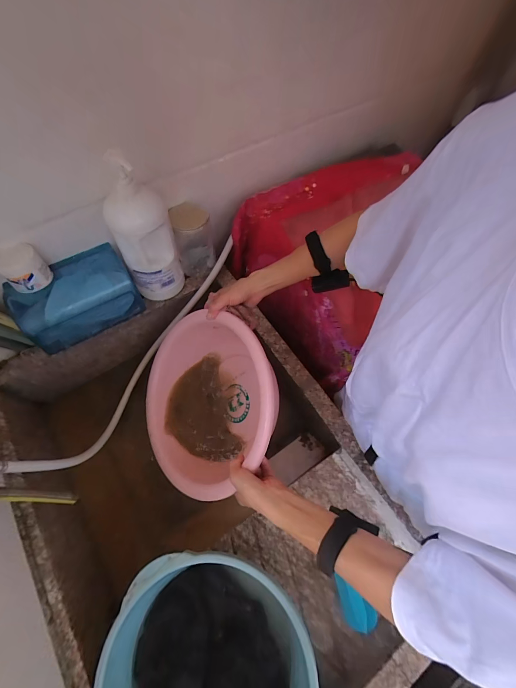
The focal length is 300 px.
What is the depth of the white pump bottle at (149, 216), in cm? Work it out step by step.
Edge pixels: (107, 153), (176, 295)
True size ≈ 31.1 cm
Size in pixels = √((176 - 107)² + (295 - 153)²) = 158 px
Depth = focal length × true size / size in pixels = 300 × 31.1 / 158 = 59.1 cm
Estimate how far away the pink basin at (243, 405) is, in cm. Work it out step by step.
Edge pixels: (205, 309), (206, 502)
True size ≈ 39.8 cm
Size in pixels = √((206 - 205)² + (502 - 309)²) = 193 px
Depth = focal length × true size / size in pixels = 300 × 39.8 / 193 = 61.9 cm
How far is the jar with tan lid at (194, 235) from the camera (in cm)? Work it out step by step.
Edge pixels: (184, 202), (202, 276)
True size ≈ 17.8 cm
Size in pixels = √((202 - 184)² + (276 - 202)²) = 76 px
Depth = focal length × true size / size in pixels = 300 × 17.8 / 76 = 70.3 cm
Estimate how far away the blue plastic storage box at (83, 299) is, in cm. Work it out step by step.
Edge pixels: (17, 325), (131, 275)
True size ≈ 25.5 cm
Size in pixels = √((131 - 17)² + (325 - 275)²) = 124 px
Depth = focal length × true size / size in pixels = 300 × 25.5 / 124 = 61.7 cm
